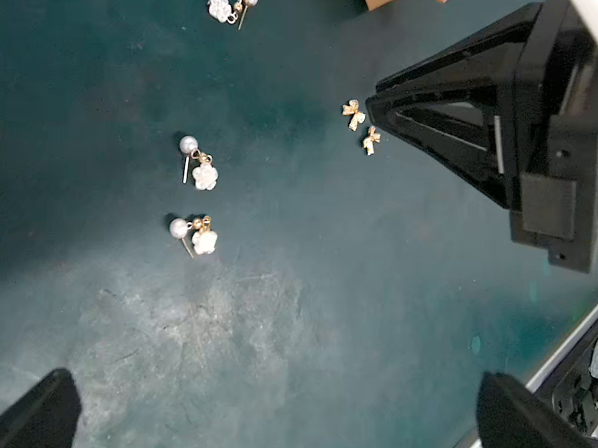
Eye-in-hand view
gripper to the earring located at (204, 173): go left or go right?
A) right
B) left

B

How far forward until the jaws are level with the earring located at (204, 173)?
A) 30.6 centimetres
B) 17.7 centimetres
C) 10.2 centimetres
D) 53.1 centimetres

C

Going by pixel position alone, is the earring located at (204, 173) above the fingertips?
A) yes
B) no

A

